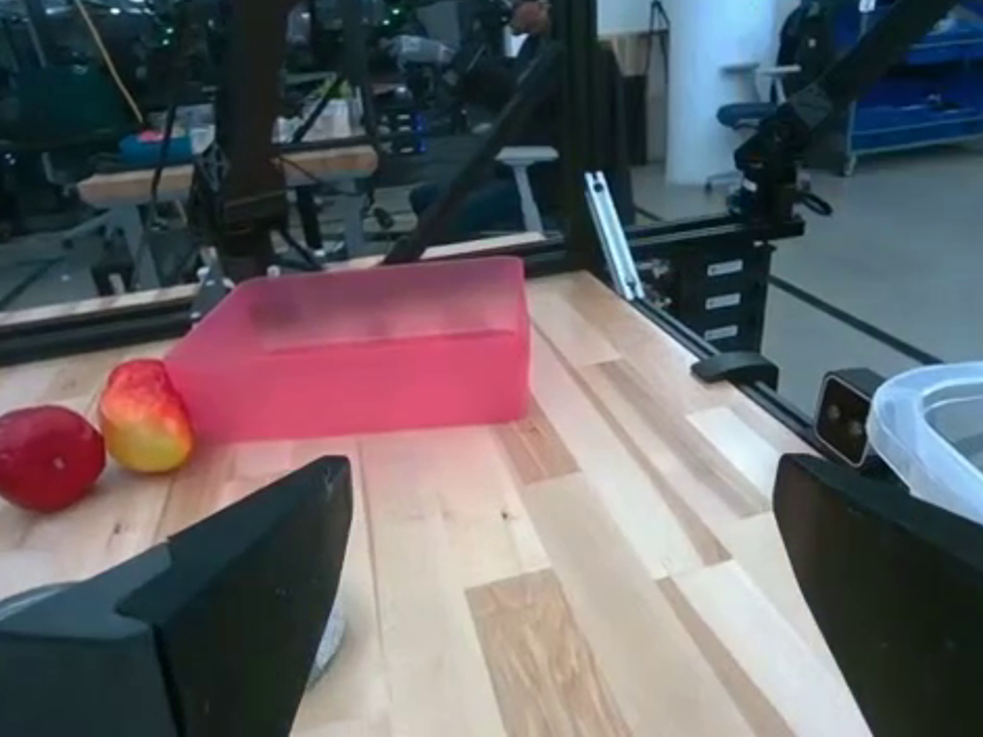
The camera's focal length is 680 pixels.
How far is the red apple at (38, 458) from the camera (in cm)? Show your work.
True size ≈ 6.4 cm
Edges: (16, 504), (65, 407)
Size in the image = √((65 − 16)² + (504 − 407)²) = 109 px
Distance = focal length × true size ÷ size in the image = 680 × 6.4 ÷ 109 = 39.9 cm
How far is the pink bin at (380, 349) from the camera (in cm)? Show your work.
True size ≈ 23.8 cm
Edges: (170, 366), (528, 337)
Size in the image = √((528 − 170)² + (366 − 337)²) = 359 px
Distance = focal length × true size ÷ size in the image = 680 × 23.8 ÷ 359 = 45.1 cm
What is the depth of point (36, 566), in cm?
37.6
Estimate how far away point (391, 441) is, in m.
0.468
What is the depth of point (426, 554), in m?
0.362
